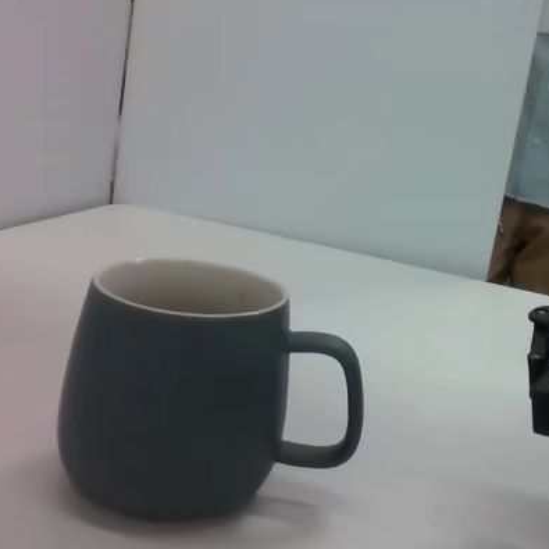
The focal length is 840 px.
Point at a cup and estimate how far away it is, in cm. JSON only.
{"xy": [173, 392], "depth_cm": 34.4}
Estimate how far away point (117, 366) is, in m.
0.342
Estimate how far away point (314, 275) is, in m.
0.767
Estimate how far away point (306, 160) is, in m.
0.874
